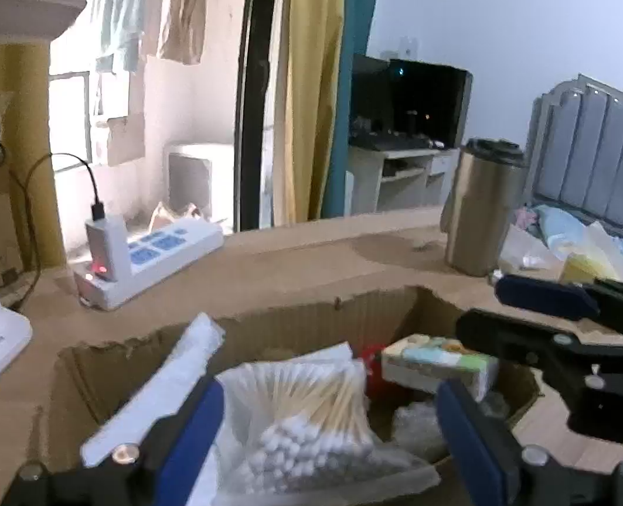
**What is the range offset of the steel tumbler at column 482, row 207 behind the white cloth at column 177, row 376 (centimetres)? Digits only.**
24.0

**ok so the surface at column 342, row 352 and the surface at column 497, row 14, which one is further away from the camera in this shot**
surface at column 497, row 14

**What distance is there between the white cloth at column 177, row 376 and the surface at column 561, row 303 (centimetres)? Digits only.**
19.6

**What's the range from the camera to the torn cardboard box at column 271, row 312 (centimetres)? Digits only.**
21.6

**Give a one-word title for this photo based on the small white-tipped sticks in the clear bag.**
Swabs

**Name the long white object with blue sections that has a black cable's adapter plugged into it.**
a power strip

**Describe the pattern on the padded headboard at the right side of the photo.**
It is divided into vertical panels separated by lines.

